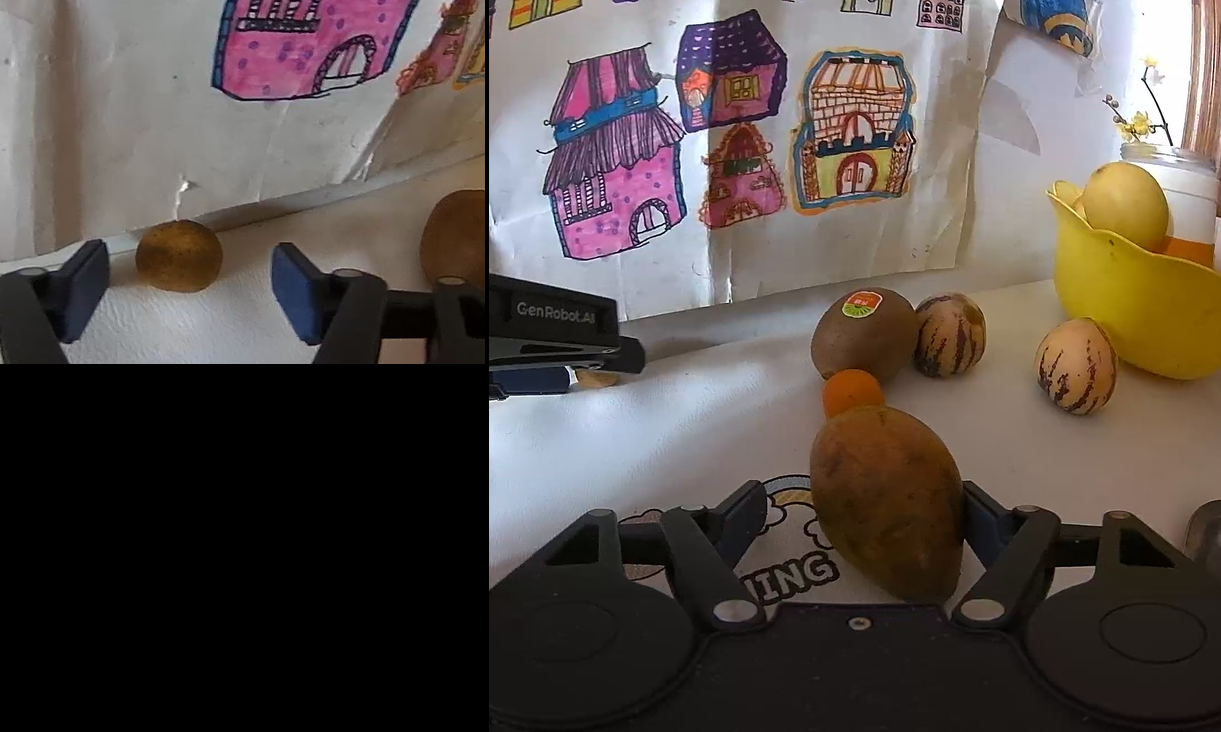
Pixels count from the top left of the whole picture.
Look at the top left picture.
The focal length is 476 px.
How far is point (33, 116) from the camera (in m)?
0.103
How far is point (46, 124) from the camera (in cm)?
10.6
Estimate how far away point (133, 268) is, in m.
0.172
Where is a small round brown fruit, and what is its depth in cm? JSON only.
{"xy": [180, 255], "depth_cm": 15.9}
